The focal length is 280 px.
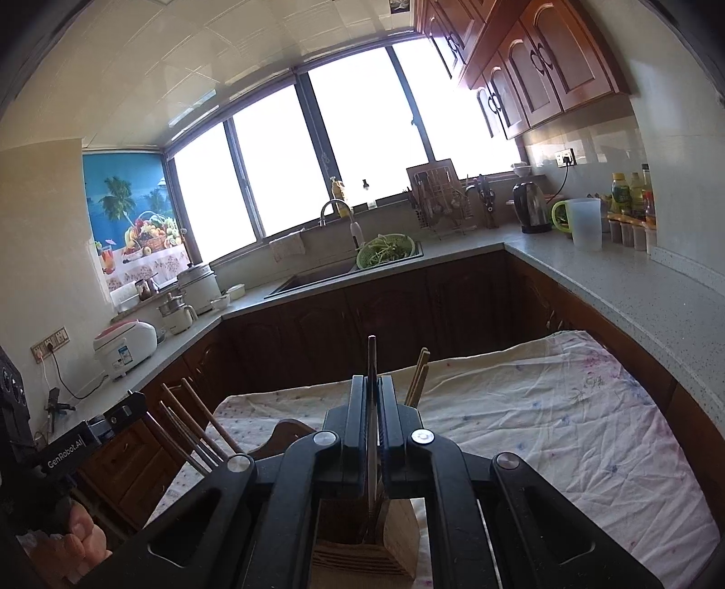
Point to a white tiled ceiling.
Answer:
(181,68)

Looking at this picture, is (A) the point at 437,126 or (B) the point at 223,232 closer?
(A) the point at 437,126

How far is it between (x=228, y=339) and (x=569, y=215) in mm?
1614

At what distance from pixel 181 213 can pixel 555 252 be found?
2.535 m

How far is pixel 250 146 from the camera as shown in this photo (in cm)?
168.8

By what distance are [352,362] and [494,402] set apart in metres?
1.007

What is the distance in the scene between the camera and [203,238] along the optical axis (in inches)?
78.42

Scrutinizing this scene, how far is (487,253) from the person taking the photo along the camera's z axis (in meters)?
1.051

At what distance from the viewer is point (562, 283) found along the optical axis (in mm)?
580

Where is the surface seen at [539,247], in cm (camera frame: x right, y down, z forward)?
(59.1, -21.8, 81.5)

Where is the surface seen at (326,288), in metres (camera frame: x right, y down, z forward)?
(-0.183, -0.096, 1.210)

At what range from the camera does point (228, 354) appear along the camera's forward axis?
52.75 inches

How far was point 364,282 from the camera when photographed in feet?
3.864

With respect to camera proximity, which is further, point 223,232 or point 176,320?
point 223,232

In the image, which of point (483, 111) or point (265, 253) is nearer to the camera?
point (483, 111)

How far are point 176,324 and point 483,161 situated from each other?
82.01 inches

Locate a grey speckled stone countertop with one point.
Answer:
[635, 290]

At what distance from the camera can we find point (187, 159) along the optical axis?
5.687 feet

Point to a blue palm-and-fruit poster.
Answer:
(132, 213)

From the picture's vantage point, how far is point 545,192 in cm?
135.7
